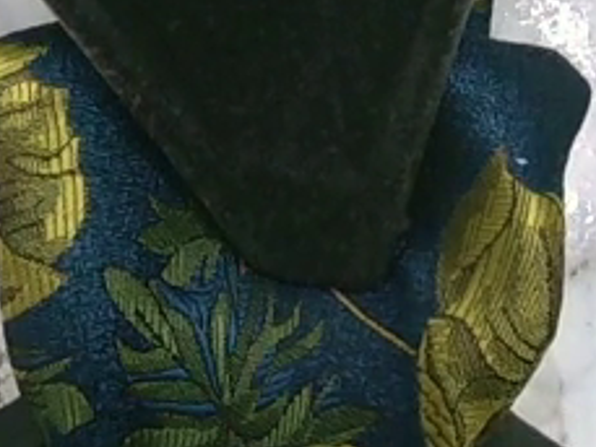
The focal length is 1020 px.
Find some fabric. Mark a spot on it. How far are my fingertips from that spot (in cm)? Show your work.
Where the fingertips would meet: at (283, 359), depth ~ 14.9 cm
Fabric: at (264, 437), depth ~ 9.1 cm
Ahead = object depth - fingertip depth = 9.1 - 14.9 = -5.8 cm
Right of the fingertips ~ 0.1 cm
Down from the fingertips ~ 0.0 cm
Total distance = sqrt(ahead**2 + right**2 + down**2) = sqrt((-5.8)**2 + 0.1**2 + 0.0**2) = 5.8 cm
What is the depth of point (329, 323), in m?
0.092
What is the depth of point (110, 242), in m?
0.090
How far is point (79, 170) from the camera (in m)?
0.090
